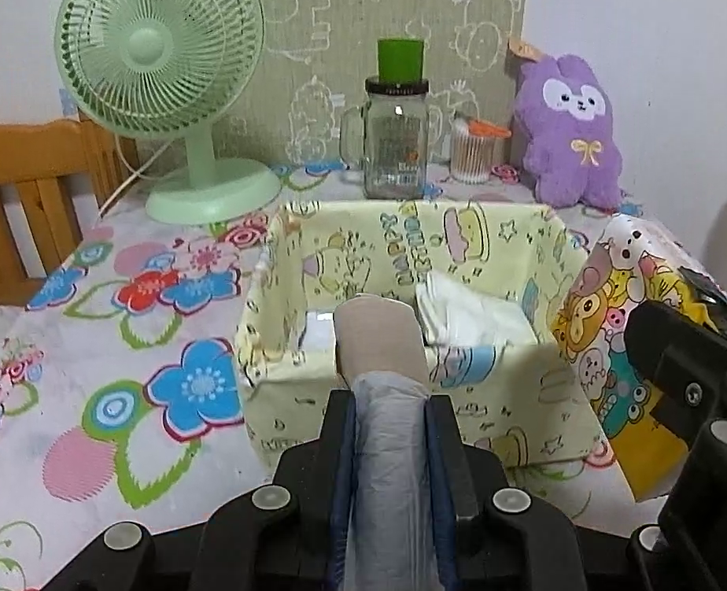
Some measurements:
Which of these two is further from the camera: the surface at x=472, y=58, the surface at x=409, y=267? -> the surface at x=472, y=58
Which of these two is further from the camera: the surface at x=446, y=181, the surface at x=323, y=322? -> the surface at x=446, y=181
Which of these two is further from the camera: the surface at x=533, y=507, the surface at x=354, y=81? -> the surface at x=354, y=81
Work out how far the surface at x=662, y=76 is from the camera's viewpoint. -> 59.2 centimetres
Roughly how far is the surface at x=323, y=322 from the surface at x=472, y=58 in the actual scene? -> 45.5 centimetres
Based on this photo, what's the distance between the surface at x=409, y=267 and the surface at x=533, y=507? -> 27.9 centimetres
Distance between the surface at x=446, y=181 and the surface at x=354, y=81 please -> 18.7 centimetres
